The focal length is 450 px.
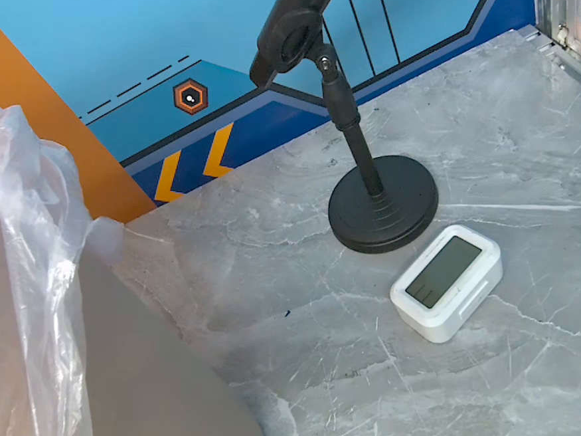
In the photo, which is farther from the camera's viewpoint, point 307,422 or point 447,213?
point 447,213

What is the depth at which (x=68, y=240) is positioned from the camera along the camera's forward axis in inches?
7.00

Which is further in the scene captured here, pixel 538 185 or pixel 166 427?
pixel 538 185

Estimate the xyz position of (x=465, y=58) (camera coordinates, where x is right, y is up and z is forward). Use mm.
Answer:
(221, 189, 561)

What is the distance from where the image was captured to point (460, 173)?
45.6 cm

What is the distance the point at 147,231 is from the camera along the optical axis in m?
0.63

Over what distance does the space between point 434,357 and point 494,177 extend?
0.18m

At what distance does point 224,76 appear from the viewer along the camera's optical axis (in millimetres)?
561

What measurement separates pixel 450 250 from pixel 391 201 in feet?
0.30

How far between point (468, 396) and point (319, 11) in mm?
281

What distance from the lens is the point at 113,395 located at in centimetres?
21.2

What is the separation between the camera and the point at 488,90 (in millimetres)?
510

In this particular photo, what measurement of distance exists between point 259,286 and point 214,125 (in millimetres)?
232

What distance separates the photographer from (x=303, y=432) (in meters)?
0.37

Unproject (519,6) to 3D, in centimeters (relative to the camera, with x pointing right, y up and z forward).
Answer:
(29.3, 25.2, 56.6)

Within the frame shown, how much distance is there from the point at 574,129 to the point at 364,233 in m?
0.22

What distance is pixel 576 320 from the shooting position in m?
0.33

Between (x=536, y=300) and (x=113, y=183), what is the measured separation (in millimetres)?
538

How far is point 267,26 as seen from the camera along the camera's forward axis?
12.92 inches

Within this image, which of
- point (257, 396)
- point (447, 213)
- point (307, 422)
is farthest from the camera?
point (447, 213)

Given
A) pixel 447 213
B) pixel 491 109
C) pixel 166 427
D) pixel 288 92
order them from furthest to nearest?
1. pixel 288 92
2. pixel 491 109
3. pixel 447 213
4. pixel 166 427

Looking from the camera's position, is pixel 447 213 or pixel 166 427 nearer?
pixel 166 427

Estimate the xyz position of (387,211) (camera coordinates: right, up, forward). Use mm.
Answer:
(96, 7, 444)
